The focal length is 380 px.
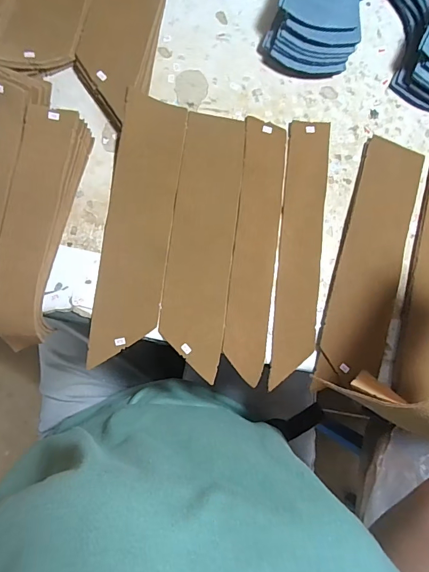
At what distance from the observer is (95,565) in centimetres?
15.2

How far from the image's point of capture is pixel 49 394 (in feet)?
1.628

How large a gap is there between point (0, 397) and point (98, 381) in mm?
810

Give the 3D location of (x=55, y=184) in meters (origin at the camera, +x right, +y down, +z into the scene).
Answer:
(-0.129, -0.082, 0.311)

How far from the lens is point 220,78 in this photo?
357 mm

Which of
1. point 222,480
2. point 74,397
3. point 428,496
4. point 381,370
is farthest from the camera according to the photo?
point 74,397

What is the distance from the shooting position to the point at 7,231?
0.990 ft

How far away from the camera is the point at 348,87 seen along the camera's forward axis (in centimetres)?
37.3

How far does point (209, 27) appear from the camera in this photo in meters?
0.361

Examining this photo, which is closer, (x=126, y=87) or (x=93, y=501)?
(x=93, y=501)

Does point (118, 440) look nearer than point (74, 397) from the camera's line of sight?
Yes

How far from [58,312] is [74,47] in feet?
0.735

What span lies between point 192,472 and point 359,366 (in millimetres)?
174

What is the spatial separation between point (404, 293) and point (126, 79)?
30.9 cm

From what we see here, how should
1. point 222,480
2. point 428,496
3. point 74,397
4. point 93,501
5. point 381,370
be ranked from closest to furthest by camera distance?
point 93,501 → point 222,480 → point 428,496 → point 381,370 → point 74,397

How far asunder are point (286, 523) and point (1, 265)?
0.878ft

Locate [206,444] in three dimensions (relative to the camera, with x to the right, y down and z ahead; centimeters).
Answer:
(-0.6, 11.3, 26.8)

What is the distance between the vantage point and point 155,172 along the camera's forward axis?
33.5cm

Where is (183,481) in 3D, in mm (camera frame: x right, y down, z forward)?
(-19, 115, 221)

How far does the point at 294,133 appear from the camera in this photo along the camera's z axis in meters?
0.358

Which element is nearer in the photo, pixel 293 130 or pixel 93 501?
pixel 93 501

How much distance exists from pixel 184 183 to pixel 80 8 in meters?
0.171

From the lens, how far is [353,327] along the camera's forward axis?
0.333 meters
